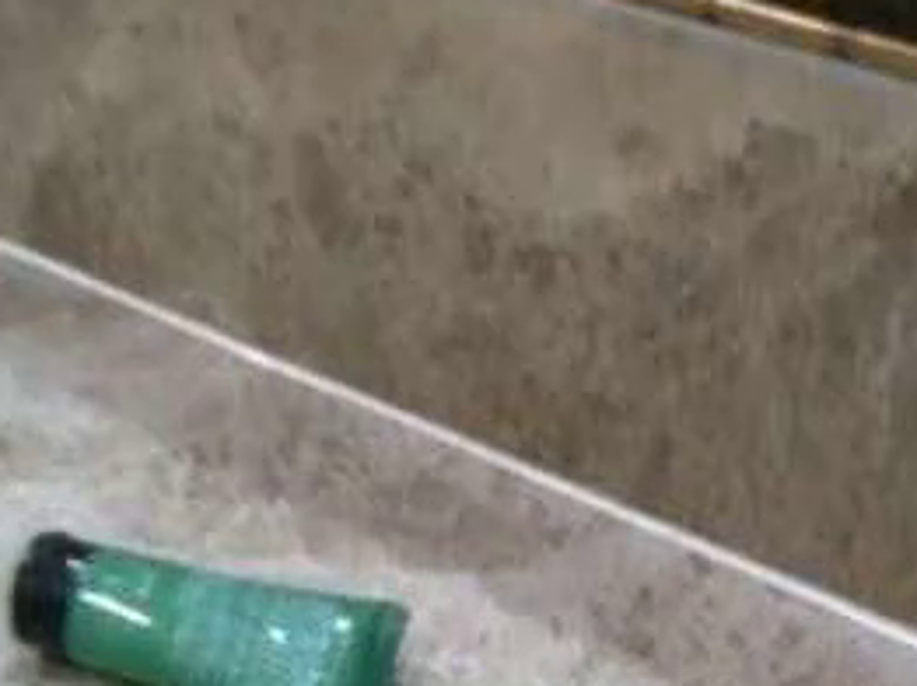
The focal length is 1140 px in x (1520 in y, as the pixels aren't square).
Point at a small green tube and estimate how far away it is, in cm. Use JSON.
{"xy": [208, 624], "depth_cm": 29.5}
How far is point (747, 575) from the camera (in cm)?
35.4
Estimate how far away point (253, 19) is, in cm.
36.7
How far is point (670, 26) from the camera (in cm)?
31.0
